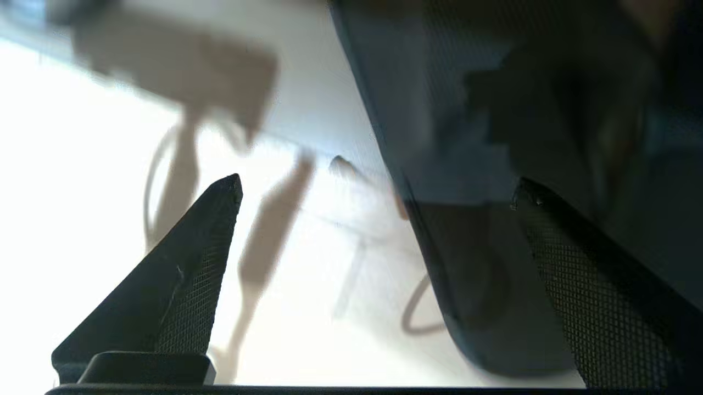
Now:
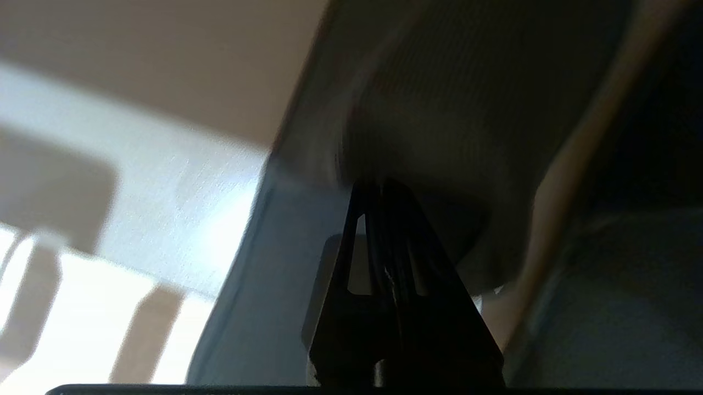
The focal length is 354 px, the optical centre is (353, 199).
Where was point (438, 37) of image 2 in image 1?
out of view
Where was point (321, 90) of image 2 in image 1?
out of view
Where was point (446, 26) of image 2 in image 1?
out of view
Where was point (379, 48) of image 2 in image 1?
out of view
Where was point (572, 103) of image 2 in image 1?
out of view
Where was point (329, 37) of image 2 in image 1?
out of view
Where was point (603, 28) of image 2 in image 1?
out of view
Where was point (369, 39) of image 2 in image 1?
out of view
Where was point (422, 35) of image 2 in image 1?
out of view
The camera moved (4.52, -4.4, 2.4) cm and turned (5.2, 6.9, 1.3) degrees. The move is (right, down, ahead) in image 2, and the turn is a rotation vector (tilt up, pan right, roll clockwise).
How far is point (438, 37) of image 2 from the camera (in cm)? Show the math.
Match in image 1: out of view, so can't triangulate
Depth ≈ 12.4 cm
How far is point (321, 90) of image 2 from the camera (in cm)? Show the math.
Match in image 1: out of view, so can't triangulate
Depth ≈ 13.8 cm
